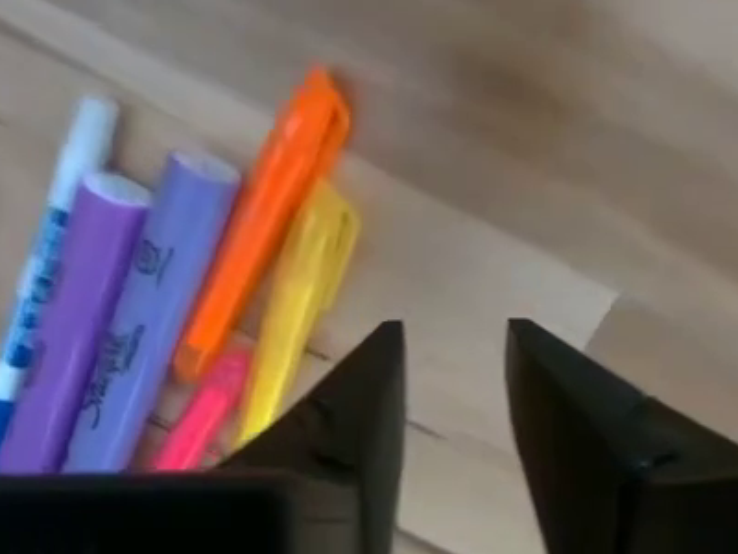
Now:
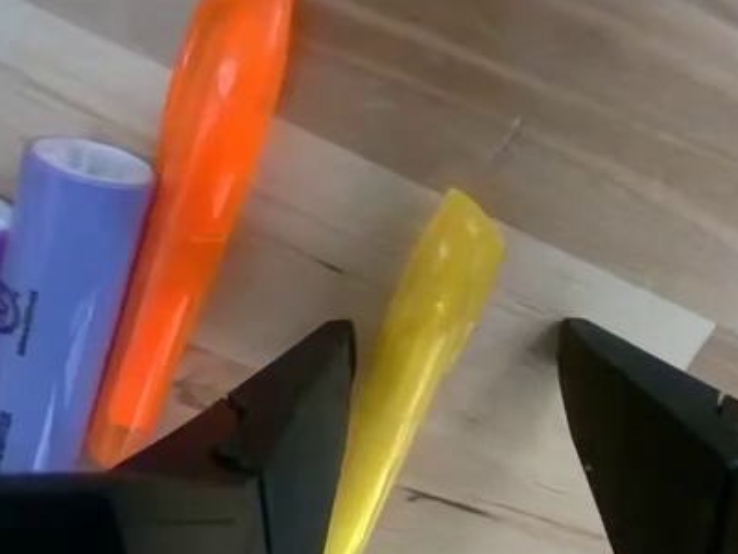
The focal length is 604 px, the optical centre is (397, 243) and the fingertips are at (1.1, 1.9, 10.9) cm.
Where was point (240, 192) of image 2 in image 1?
[296, 199]
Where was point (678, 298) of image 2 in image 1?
[592, 274]
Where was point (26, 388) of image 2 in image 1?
[153, 311]
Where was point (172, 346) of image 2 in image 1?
[238, 298]
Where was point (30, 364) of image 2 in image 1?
[158, 296]
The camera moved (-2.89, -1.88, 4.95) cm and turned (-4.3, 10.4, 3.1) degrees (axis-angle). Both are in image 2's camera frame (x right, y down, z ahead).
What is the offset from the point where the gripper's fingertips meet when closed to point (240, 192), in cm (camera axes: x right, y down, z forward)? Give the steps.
In image 1: (296, 199)
Lens distortion: small
Corrected for the turn = (296, 199) rotated by (4.3, -10.4, -3.1) degrees = (173, 159)
Parallax in x = 173 - 240 = -67 px
Pixels from centre = 173 - 397 = -224 px
Depth = (focal length · move right - pixels from centre · move ahead) / parallax = (604 · (-2.89) - (-224) · 4.95) / (-67) = (-1745.56 - (-1108.8)) / (-67) = -636.76 / (-67) = 9.5 cm
Right of the camera = (x - centre x) · depth / focal length = (240 - 397) · 9.5 / 604 = -2.5 cm
Down from the camera = (y - centre y) · depth / focal length = (192 - 243) · 9.5 / 604 = -0.8 cm
Offset = (right, down, depth) - fingertips = (-2.5, -0.8, 9.5) - (1.1, 1.9, 10.9) = (-3.6, -2.7, -1.4) cm
Between the fingers? no
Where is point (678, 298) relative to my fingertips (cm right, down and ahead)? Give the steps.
In image 1: (592, 274)
Lens distortion: small
Corrected for the turn = (592, 274) rotated by (4.3, -10.4, -3.1) degrees = (476, 221)
Parallax in x = 476 - 678 = -202 px
Pixels from centre = 476 - 397 = 79 px
Depth = (focal length · move right - pixels from centre · move ahead) / parallax = (604 · (-2.89) - 79 · 4.95) / (-202) = (-1745.56 - 391.05) / (-202) = -2136.61 / (-202) = 10.6 cm
Right of the camera = (x - centre x) · depth / focal length = (678 - 397) · 10.6 / 604 = 4.9 cm
Down from the camera = (y - centre y) · depth / focal length = (298 - 243) · 10.6 / 604 = 1.0 cm
Offset = (right, down, depth) - fingertips = (4.9, 1.0, 10.6) - (1.1, 1.9, 10.9) = (3.8, -0.9, -0.3) cm
Between the fingers? maybe
